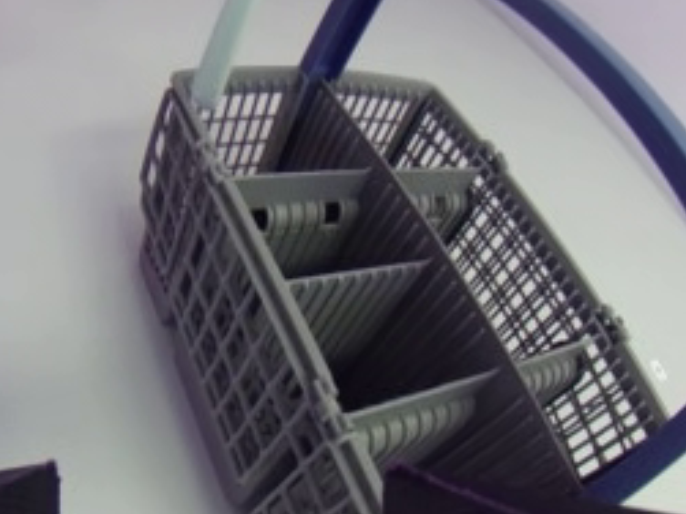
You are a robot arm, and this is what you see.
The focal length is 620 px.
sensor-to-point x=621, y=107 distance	157 mm
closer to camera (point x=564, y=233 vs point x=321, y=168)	Point x=321, y=168
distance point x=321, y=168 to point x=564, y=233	312 mm
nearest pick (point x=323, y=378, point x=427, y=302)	Point x=323, y=378
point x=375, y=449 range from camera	194 mm
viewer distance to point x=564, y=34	167 mm
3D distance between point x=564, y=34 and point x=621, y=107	28 mm
